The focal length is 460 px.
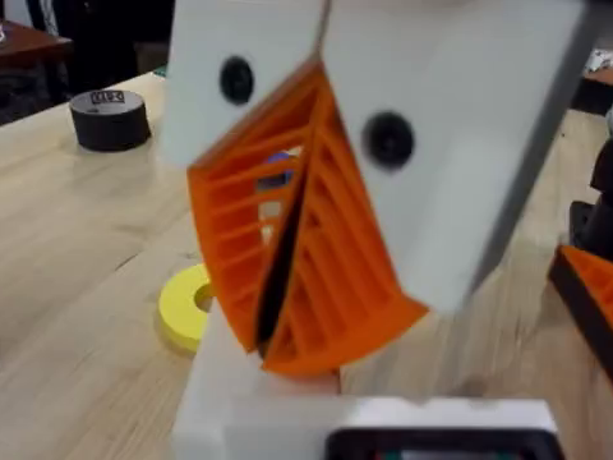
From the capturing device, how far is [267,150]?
132mm

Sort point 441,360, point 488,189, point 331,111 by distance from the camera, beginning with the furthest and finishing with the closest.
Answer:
1. point 441,360
2. point 331,111
3. point 488,189

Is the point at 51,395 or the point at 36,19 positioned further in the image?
the point at 36,19

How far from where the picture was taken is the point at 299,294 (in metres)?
0.135

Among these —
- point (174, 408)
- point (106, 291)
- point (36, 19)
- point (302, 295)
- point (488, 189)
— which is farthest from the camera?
point (36, 19)

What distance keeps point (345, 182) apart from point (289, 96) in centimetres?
2.6

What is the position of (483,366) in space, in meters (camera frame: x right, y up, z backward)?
(0.137, -0.105, -0.350)

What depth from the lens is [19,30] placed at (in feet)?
4.314

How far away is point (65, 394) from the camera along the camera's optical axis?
31.4cm

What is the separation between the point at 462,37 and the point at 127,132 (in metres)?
0.561

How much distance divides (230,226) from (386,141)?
0.210ft

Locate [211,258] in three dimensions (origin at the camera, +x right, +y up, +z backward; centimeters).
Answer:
(-3.0, -0.9, -15.0)

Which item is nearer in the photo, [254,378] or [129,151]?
[254,378]

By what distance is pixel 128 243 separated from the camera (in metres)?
0.446

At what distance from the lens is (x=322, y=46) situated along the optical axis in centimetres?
10.5

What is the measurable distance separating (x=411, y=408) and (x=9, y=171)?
57.3 centimetres

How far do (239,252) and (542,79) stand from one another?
100mm

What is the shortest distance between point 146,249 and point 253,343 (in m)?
0.313

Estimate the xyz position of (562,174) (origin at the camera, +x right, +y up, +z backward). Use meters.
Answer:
(0.354, 0.077, -0.622)

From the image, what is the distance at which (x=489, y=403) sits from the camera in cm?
8.4

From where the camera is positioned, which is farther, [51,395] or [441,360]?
[441,360]

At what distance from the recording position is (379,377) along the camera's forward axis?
0.337 meters

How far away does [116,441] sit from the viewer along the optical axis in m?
0.290
